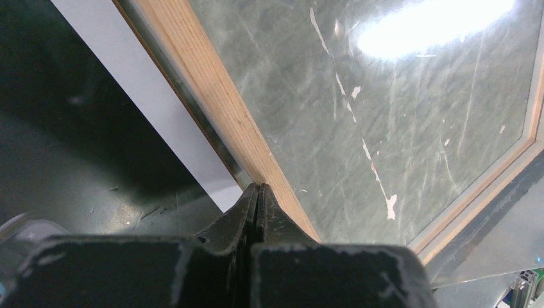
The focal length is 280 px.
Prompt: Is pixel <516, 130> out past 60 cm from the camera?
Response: no

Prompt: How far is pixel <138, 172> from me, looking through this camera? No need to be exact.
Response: about 13 cm

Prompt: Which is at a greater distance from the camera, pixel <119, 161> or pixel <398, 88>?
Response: pixel <398, 88>

